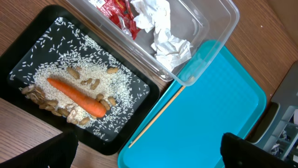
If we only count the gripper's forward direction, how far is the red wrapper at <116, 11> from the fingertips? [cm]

The forward offset of the red wrapper at <116, 11> from the gripper's fingertips along the gripper's axis is 26.7 centimetres.

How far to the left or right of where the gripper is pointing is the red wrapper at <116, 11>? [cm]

The lateral move that lines the hand up with the red wrapper at <116, 11> is 6.7 centimetres left.

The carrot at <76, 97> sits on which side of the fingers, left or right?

From the hand's current position, the carrot at <76, 97> is to the left.

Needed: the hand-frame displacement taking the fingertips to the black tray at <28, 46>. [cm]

Your fingertips get to the black tray at <28, 46> if you move the hand 22.9 centimetres left, 1.1 centimetres up and 21.3 centimetres forward.

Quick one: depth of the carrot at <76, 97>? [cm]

The camera's distance to the carrot at <76, 97> comes out to 30.0 centimetres.

